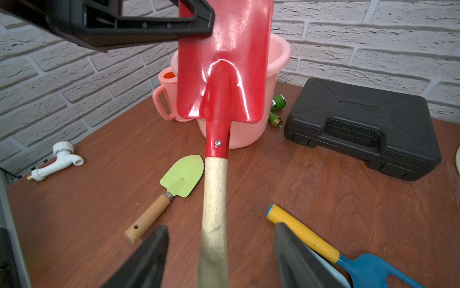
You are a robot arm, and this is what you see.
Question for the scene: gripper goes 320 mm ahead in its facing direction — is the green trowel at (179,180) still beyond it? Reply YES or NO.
NO
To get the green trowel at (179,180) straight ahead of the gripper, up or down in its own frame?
down
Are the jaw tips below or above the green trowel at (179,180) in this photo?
below
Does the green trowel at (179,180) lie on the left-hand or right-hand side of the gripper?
left
